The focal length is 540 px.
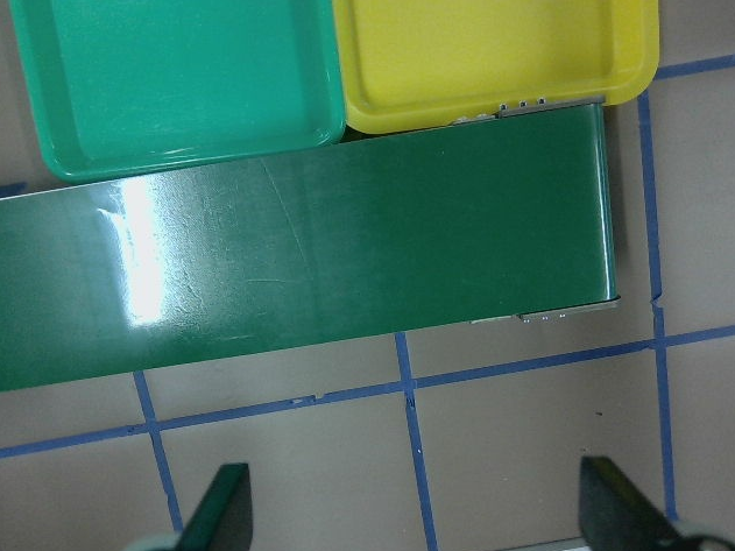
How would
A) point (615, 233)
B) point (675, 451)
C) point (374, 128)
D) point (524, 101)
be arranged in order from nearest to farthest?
point (524, 101) → point (374, 128) → point (615, 233) → point (675, 451)

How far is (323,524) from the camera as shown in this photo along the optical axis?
536 mm

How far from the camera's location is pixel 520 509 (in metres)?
0.535

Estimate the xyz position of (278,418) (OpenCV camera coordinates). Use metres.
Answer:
(-0.084, 0.136, 0.514)

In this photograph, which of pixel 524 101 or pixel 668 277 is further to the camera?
pixel 668 277

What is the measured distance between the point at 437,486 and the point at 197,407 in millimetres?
244

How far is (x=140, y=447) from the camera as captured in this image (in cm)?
51.9

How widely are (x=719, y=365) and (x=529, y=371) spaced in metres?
0.181

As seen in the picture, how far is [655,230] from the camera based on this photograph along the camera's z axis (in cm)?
48.3

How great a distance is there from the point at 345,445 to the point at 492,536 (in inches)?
6.99

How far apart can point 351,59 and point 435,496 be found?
1.353 feet

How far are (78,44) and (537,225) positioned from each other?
1.317 ft

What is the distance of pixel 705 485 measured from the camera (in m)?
0.531

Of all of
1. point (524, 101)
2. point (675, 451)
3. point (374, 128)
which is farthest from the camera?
point (675, 451)

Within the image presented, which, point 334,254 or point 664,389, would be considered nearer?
point 334,254

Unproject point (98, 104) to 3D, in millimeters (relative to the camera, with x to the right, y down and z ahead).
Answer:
(-227, -145, 458)

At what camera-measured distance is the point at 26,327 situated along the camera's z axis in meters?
0.422

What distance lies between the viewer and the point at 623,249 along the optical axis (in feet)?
1.595

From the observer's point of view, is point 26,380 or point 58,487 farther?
point 58,487

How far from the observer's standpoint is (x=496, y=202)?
0.409 meters

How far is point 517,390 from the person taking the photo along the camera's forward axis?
511mm

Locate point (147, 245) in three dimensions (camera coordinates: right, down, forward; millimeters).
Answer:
(-168, -23, 413)

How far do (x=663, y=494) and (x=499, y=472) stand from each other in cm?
16.8
